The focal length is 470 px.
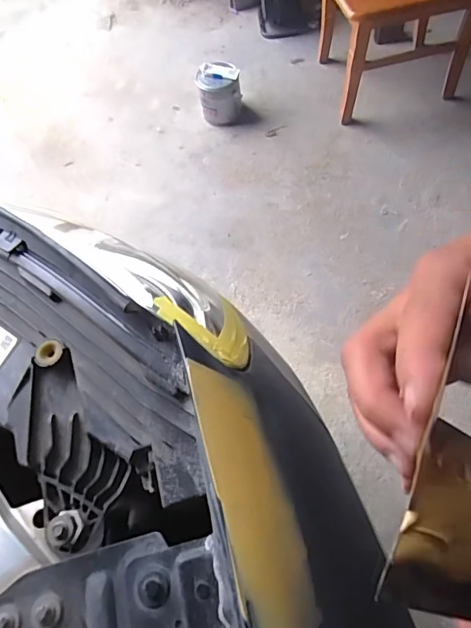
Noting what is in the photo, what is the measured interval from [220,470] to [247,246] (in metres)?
1.177

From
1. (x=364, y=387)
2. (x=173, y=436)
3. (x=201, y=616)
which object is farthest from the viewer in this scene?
(x=173, y=436)

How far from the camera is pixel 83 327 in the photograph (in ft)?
1.388

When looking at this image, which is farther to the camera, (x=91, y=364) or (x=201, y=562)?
(x=91, y=364)

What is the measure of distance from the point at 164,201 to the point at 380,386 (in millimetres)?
1437

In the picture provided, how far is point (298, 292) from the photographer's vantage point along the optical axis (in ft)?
4.465

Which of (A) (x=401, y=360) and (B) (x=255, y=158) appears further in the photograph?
(B) (x=255, y=158)

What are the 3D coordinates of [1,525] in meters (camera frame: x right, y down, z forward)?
(-0.171, 0.152, 0.358)

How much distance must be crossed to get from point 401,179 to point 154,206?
0.787 m

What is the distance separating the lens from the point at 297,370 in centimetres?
125.1

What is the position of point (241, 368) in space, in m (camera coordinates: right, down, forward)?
(0.005, 0.041, 0.380)

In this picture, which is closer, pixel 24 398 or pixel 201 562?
pixel 201 562

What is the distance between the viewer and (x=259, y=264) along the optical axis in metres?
1.408

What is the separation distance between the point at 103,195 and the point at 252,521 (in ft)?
4.824

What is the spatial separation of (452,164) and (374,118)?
385 mm

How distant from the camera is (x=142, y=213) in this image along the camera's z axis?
4.972 feet

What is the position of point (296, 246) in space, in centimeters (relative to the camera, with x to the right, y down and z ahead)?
(18.7, -22.0, 142.4)

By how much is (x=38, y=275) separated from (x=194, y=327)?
0.578 ft

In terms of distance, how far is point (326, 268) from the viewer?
1.388 meters

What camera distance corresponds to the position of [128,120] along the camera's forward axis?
1.732 metres

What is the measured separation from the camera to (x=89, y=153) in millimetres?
1659

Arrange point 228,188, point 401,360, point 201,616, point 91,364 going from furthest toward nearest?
point 228,188, point 91,364, point 201,616, point 401,360

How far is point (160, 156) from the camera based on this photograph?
5.365 feet
